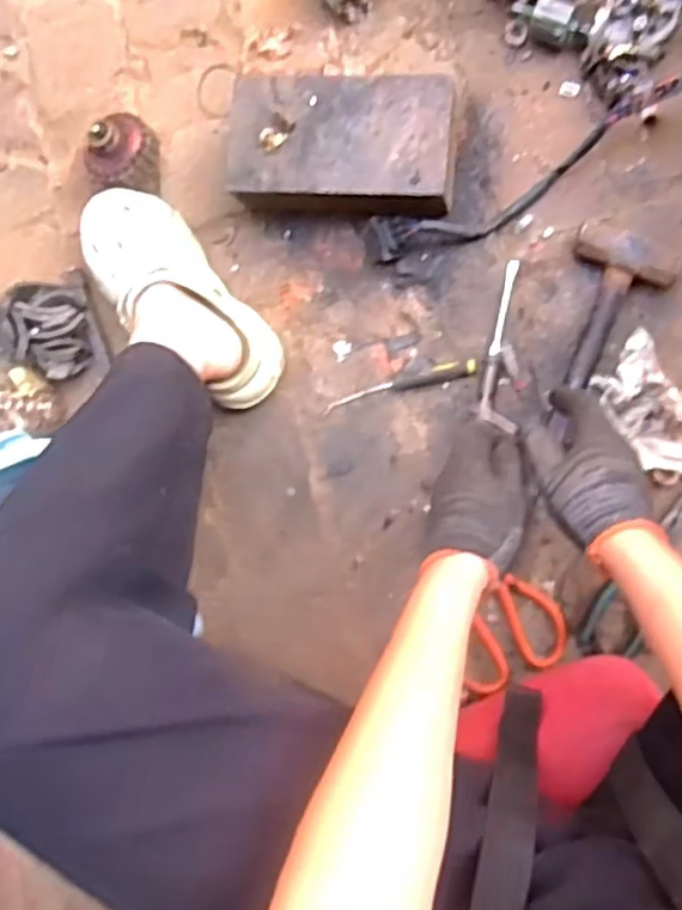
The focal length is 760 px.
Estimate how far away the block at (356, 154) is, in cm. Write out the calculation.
Opposite edges: (225, 148), (458, 148)
Real size ≈ 24.0 cm
Size in pixels = 458 − 225 = 233 px
Depth = focal length × real size / size in pixels = 760 × 24.0 / 233 = 78.3 cm
